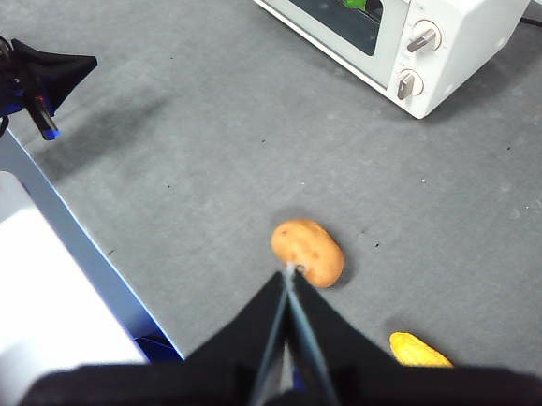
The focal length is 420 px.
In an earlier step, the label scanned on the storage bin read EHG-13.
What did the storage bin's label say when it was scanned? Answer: The storage bin's label read EHG-13.
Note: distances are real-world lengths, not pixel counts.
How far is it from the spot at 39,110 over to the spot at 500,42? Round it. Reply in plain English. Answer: They're about 60 cm apart.
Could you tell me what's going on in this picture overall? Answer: A potato rests on a grey surface, with a white oven-like appliance at the top and a bright yellow object near the bottom right. Dark gripper parts show at the bottom edge, and another dark mechanical piece reaches in from the left. A white surface with a blue-grey edge fills the lower left corner.
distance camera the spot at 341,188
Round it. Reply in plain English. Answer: The camera is 55 cm from the spot at 341,188.
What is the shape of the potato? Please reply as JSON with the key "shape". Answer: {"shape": "oval"}
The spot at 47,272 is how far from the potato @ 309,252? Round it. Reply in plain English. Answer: Around 31 cm.
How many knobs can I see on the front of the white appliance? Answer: Two knobs
